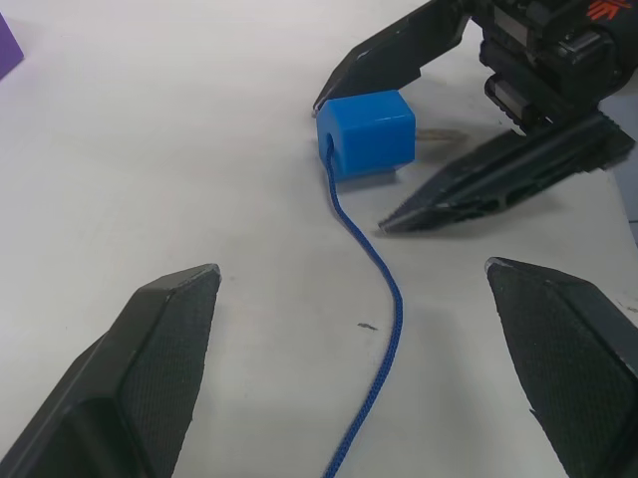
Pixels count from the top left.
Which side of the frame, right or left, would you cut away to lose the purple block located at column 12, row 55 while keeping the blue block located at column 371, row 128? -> Left.
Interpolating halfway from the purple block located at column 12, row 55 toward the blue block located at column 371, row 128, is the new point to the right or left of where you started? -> Right.
